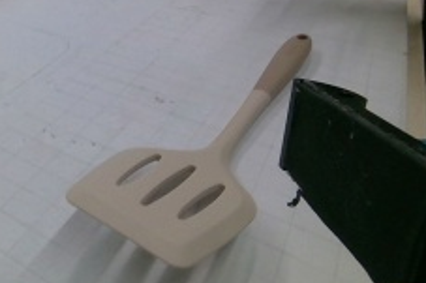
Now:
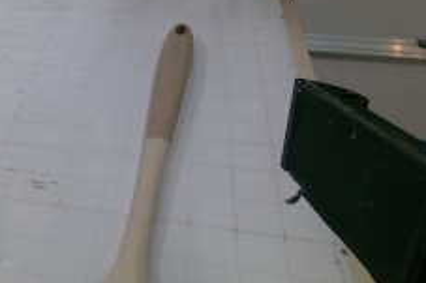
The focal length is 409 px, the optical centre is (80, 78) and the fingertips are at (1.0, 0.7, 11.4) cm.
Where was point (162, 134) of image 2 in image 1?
[266, 91]
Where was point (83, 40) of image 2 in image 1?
[216, 33]
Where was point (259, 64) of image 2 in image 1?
[369, 77]
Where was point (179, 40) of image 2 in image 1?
[298, 42]
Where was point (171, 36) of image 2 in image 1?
[293, 39]
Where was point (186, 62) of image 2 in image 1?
[301, 58]
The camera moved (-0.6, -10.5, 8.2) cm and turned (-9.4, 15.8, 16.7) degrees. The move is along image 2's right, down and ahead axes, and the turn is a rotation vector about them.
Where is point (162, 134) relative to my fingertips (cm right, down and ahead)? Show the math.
Same point in image 1: (266, 91)
Lens distortion: small
Corrected for the turn = (266, 91) rotated by (9.4, -15.8, -16.7) degrees = (132, -9)
Disparity in y = -9 - 134 = -143 px
Pixels from centre = -9 - 78 = -87 px
Depth = (focal length * move down - pixels from centre * move ahead) / disparity = (409 * (-10.5) - (-87) * 8.2) / (-143) = (-4294.5 - (-713.4)) / (-143) = -3581.1 / (-143) = 25.0 cm
Right of the camera = (x - centre x) * depth / focal length = (162 - 80) * 25.0 / 409 = 5.0 cm
Down from the camera = (y - centre y) * depth / focal length = (134 - 78) * 25.0 / 409 = 3.4 cm
Offset = (right, down, depth) - fingertips = (5.0, 3.4, 25.0) - (1.0, 0.7, 11.4) = (4.0, 2.7, 13.6) cm
Between the fingers? no
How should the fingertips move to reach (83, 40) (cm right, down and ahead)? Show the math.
Same point in image 1: (216, 33)
Lens distortion: small
Corrected for the turn = (216, 33) rotated by (9.4, -15.8, -16.7) degrees = (75, -54)
Disparity in y = -54 - 40 = -94 px
Pixels from centre = -54 - 78 = -132 px
Depth = (focal length * move down - pixels from centre * move ahead) / disparity = (409 * (-10.5) - (-132) * 8.2) / (-94) = (-4294.5 - (-1082.4)) / (-94) = -3212.1 / (-94) = 34.2 cm
Right of the camera = (x - centre x) * depth / focal length = (83 - 80) * 34.2 / 409 = 0.3 cm
Down from the camera = (y - centre y) * depth / focal length = (40 - 78) * 34.2 / 409 = -3.2 cm
Offset = (right, down, depth) - fingertips = (0.3, -3.2, 34.2) - (1.0, 0.7, 11.4) = (-0.7, -3.9, 22.8) cm
Between the fingers? no
